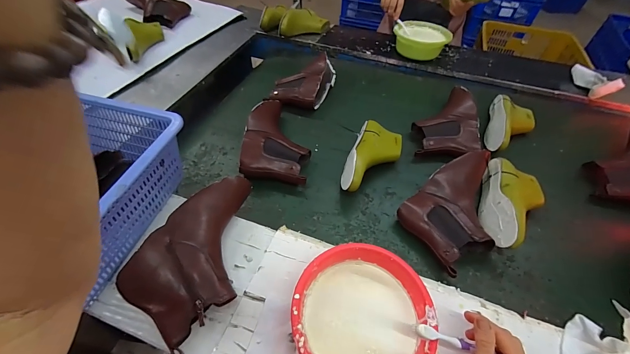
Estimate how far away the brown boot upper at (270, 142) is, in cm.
68.9
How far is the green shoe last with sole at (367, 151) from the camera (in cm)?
65.6
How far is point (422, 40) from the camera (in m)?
0.946
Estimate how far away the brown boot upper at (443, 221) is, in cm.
57.0
